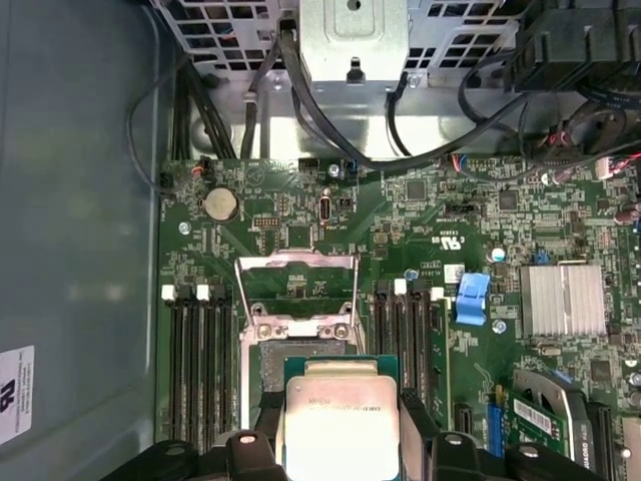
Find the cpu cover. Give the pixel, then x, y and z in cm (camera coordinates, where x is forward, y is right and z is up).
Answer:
(297, 258), at (24.3, -1.2, -0.8)

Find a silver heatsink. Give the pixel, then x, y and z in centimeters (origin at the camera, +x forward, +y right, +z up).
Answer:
[561, 299], at (23.3, 14.4, -3.2)

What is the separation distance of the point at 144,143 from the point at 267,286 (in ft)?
0.370

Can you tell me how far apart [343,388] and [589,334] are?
17.0 cm

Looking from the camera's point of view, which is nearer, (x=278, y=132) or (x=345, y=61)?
(x=345, y=61)

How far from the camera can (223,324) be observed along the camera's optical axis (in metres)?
0.242

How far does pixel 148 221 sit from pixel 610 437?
30.4 centimetres

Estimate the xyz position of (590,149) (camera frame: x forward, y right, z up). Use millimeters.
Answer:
(253, 175, 61)

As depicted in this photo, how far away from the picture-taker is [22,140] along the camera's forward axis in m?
0.136

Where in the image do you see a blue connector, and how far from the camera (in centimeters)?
(470, 299), 24.1 centimeters

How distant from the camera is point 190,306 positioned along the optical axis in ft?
0.786

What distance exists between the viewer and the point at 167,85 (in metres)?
0.263

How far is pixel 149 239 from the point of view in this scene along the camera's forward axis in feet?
0.791

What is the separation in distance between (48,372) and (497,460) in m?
0.159

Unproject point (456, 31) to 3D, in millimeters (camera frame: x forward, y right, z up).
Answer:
(225, 79, 122)

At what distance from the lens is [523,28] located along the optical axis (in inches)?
8.14

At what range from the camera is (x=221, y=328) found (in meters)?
0.241

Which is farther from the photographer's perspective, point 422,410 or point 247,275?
point 247,275

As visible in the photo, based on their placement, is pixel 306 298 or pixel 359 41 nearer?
pixel 359 41

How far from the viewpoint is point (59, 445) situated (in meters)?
0.158
